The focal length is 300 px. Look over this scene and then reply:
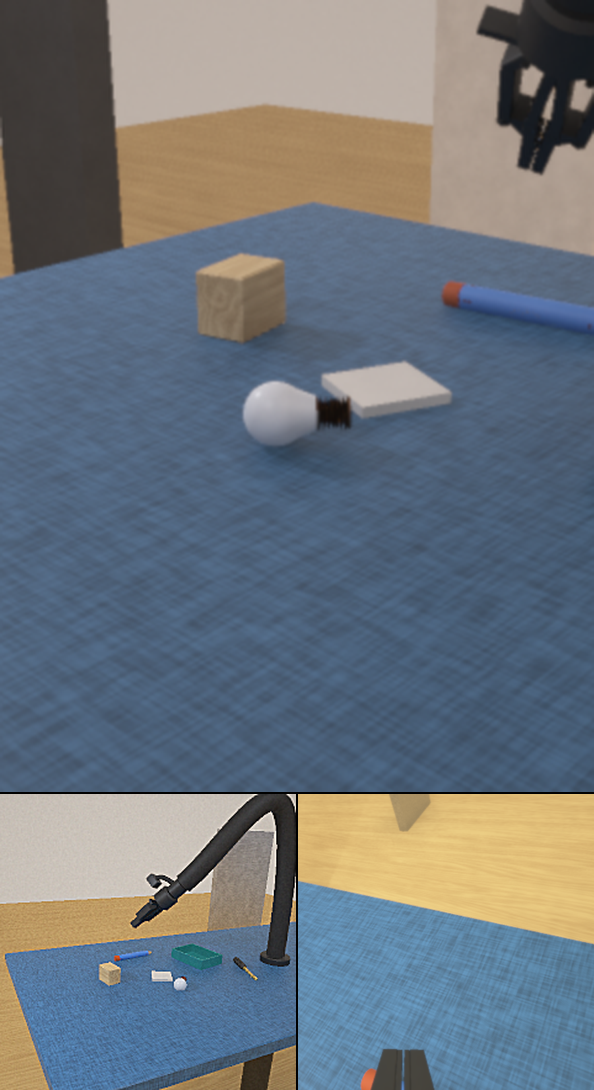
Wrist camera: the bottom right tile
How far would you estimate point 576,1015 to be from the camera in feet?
0.750

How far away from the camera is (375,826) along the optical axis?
74.65 inches

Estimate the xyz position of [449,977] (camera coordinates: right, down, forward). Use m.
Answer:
(0.003, 0.031, 0.263)

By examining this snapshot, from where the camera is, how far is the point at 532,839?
5.045ft

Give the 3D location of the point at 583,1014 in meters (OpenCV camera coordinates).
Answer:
(0.097, 0.052, 0.229)

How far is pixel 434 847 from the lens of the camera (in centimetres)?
163.9

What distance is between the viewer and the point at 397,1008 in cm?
25.0

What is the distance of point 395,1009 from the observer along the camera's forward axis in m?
0.249

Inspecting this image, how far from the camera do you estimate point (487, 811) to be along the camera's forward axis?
1.773 metres

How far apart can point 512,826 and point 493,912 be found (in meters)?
0.622

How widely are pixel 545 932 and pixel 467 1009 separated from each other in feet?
3.287

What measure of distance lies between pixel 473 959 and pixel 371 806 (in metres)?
2.152

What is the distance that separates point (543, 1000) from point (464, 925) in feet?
0.333

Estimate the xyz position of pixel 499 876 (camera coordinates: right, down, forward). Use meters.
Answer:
(0.239, -0.300, 1.408)

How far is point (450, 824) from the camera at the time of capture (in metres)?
1.750

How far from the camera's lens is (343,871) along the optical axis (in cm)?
164.2
